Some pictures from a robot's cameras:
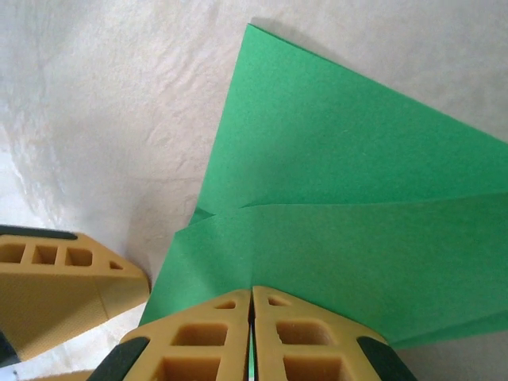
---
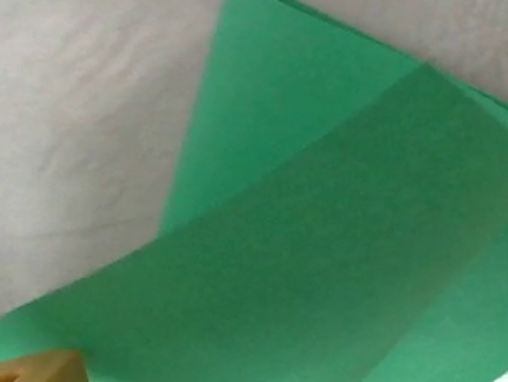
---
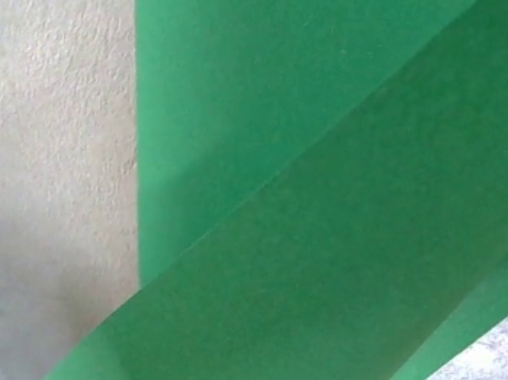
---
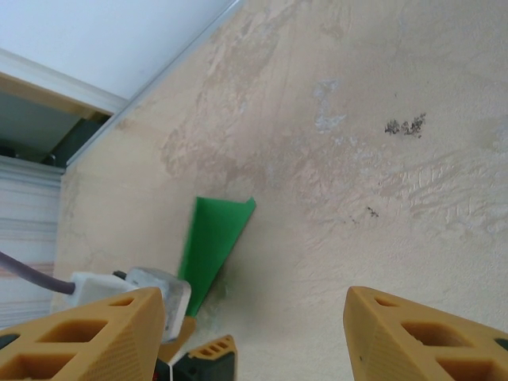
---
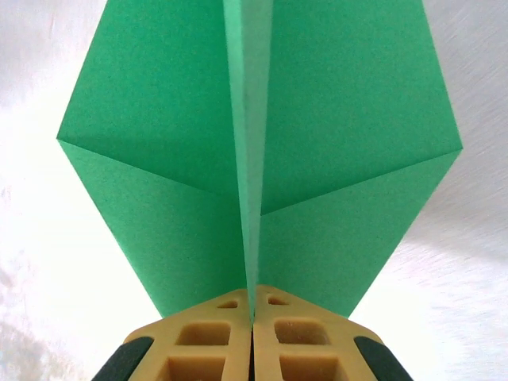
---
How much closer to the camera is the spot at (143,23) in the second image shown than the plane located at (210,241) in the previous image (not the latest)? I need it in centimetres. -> 26.0 cm
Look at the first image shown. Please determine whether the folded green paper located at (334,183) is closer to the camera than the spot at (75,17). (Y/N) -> Y
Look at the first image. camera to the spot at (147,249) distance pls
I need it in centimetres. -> approx. 12.8 cm
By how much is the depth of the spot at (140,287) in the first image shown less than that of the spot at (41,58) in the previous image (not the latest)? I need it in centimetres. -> 43.0 cm
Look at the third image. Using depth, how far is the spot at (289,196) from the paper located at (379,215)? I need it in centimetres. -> approx. 1.1 cm
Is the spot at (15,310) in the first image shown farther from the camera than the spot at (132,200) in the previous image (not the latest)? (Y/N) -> N
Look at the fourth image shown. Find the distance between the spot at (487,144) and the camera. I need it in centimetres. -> approx. 21.3 cm
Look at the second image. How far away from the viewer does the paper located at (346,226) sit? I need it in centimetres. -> approx. 10.7 cm
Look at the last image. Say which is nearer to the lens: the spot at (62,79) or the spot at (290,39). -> the spot at (290,39)
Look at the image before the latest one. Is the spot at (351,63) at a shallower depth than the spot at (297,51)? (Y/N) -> Y
